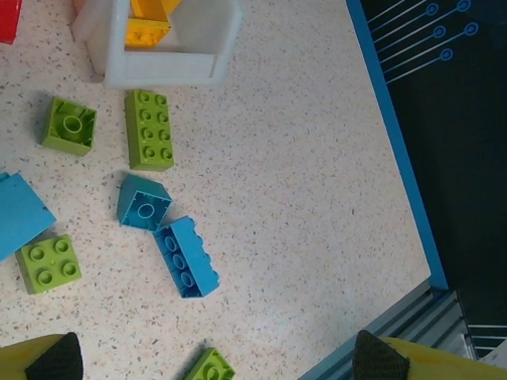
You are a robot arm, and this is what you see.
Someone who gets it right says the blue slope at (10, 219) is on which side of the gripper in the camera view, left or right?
left
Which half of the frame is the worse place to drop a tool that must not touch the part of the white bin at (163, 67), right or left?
left
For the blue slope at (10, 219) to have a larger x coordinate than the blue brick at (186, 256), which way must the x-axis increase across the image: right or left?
left
